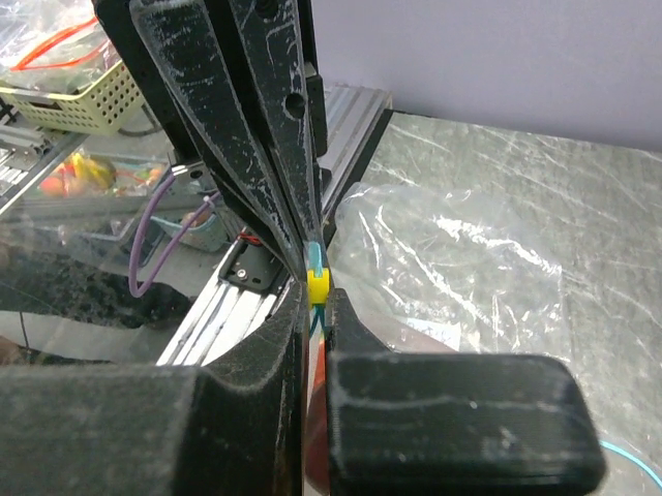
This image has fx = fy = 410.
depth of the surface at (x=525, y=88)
I'd estimate 56 cm.
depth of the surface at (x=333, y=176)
I'd estimate 56 cm.
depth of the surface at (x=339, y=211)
I'd estimate 53 cm.
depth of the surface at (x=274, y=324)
I'd estimate 10 cm.
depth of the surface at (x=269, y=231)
I'd estimate 18 cm.
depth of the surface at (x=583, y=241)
I'd estimate 46 cm.
